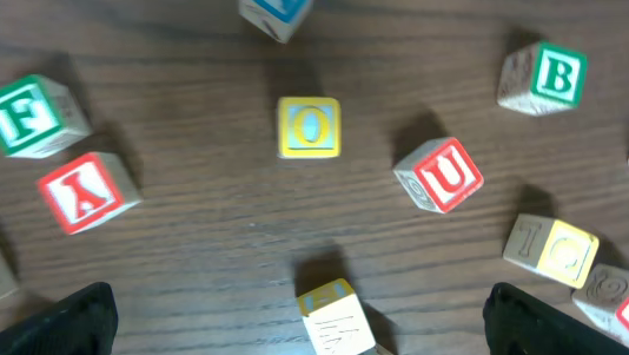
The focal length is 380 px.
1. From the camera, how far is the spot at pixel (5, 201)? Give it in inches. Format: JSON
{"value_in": 7.8}
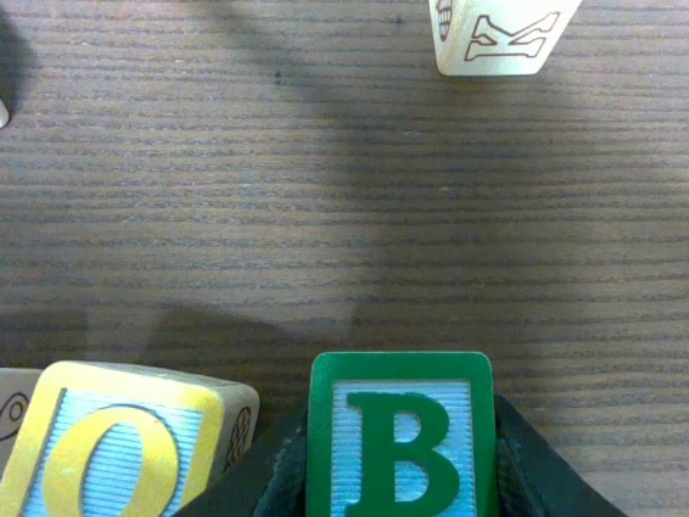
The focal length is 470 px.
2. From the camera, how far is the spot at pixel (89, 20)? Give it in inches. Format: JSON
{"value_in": 5.2}
